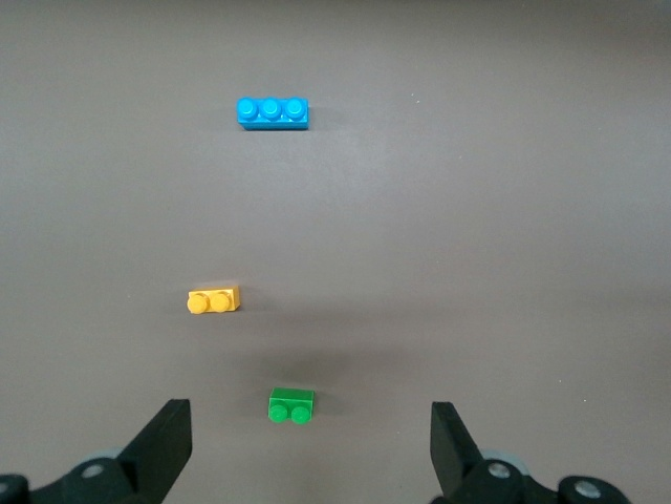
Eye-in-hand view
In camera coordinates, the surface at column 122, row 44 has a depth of 57 centimetres.
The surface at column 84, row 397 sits 62 centimetres from the camera.
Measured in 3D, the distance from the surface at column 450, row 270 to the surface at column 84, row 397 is 59 centimetres.
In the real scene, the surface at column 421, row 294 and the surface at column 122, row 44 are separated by 56 centimetres, point to point.
